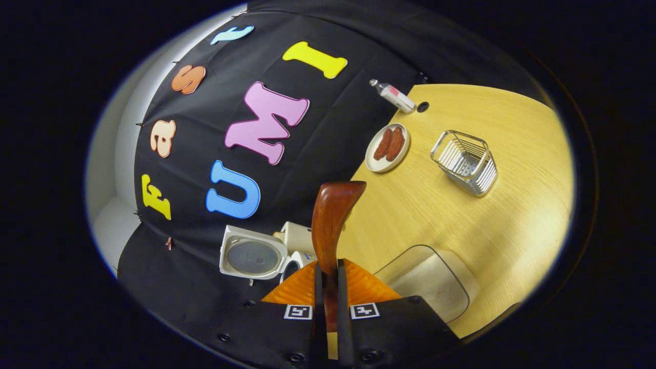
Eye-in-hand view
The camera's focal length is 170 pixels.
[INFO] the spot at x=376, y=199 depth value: 20.6 inches
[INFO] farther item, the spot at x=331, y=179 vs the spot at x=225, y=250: The spot at x=331, y=179
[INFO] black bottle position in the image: No black bottle in view
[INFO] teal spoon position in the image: Teal spoon not visible
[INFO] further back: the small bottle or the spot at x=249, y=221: The spot at x=249, y=221
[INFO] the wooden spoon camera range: 4.0 inches
